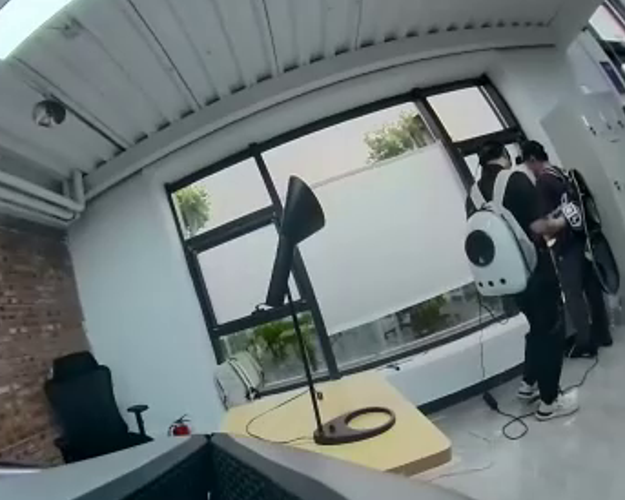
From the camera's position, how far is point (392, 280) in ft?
7.976

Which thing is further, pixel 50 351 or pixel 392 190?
pixel 392 190

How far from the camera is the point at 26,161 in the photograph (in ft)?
4.756

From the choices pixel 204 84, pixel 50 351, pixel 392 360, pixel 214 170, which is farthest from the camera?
pixel 214 170

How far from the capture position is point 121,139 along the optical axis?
1.973 metres

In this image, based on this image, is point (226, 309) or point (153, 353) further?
point (226, 309)

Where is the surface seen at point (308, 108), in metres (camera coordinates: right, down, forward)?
(0.023, -1.241, 2.433)

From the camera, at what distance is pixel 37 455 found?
0.861 meters

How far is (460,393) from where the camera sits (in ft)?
6.450

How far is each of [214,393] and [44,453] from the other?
4.584 ft

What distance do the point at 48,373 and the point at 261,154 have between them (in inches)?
104.37

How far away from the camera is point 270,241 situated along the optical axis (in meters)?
2.412

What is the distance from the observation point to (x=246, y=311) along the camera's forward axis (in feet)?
7.498

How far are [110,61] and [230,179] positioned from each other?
1.424 metres

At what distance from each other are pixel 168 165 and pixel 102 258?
3.501 ft

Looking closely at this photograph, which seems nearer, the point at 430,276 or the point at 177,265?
the point at 177,265

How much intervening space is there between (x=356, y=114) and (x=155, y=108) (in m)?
1.812

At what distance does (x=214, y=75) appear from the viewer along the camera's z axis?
76.81 inches

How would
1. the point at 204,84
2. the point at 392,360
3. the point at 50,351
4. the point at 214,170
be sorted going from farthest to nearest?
the point at 214,170, the point at 392,360, the point at 204,84, the point at 50,351

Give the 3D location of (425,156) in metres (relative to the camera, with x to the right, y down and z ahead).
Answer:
(1.074, -0.872, 2.678)

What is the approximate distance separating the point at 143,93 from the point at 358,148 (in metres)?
1.883

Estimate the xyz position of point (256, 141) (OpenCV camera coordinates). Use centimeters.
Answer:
(-47.8, -102.5, 253.3)

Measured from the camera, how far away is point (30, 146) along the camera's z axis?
1.388 m
